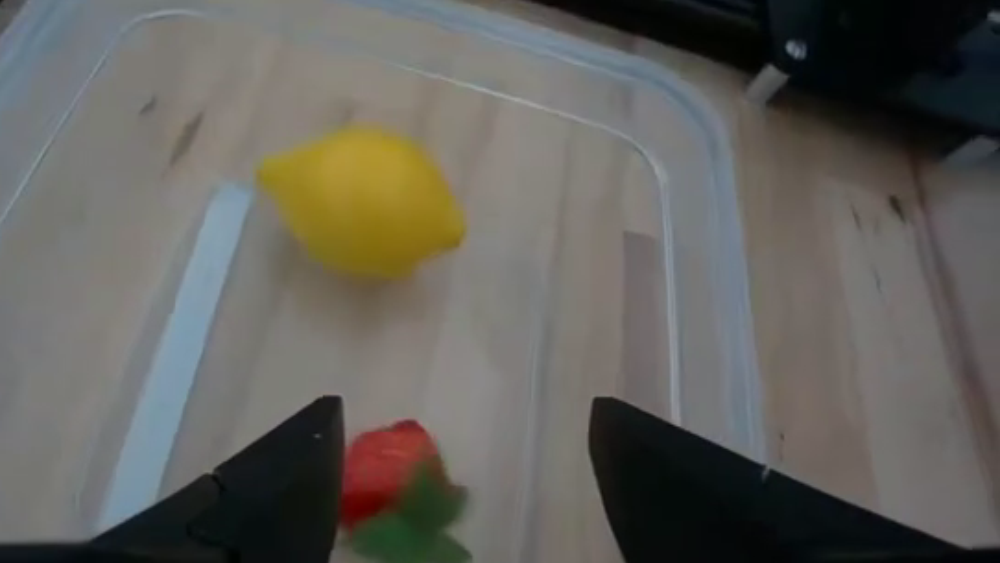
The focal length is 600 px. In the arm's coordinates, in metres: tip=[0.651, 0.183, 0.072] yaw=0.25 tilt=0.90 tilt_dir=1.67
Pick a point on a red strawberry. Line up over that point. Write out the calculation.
Red strawberry: pixel (388, 477)
Going straight down, the gripper lands at: (415, 509)
Error right in the picture ≈ -0.007 m
Error up in the picture ≈ 0.007 m
Picture right, in the arm's axes = (cos(yaw), sin(yaw)) = (cos(0.25), sin(0.25)) = (0.969, 0.247)
Picture up, in the arm's axes = (-sin(yaw), cos(yaw)) = (-0.247, 0.969)
Move = error right × picture right + error up × picture up = -0.007 × (0.969, 0.247) + 0.007 × (-0.247, 0.969) = (-0.009, 0.005) m
Target = tip + move = (0.651, 0.183) + (-0.009, 0.005) = (0.642, 0.188) m
Length of the move = √((-0.009)² + 0.005²) = 0.010 m
Lined up before moving (within 0.02 m)? 0.010 < 0.02, so yes
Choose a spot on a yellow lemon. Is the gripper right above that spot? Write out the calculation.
Yellow lemon: pixel (360, 196)
Going straight down, the gripper lands at: (415, 509)
Error right in the picture ≈ -0.020 m
Error up in the picture ≈ 0.077 m
Picture right, in the arm's axes = (cos(yaw), sin(yaw)) = (cos(0.25), sin(0.25)) = (0.969, 0.247)
Picture up, in the arm's axes = (-sin(yaw), cos(yaw)) = (-0.247, 0.969)
Move = error right × picture right + error up × picture up = -0.020 × (0.969, 0.247) + 0.077 × (-0.247, 0.969) = (-0.038, 0.070) m
Target = tip + move = (0.651, 0.183) + (-0.038, 0.070) = (0.613, 0.253) m
Length of the move = √((-0.038)² + 0.070²) = 0.080 m
Lined up (within 0.02 m)? 0.080 ≥ 0.02, so no
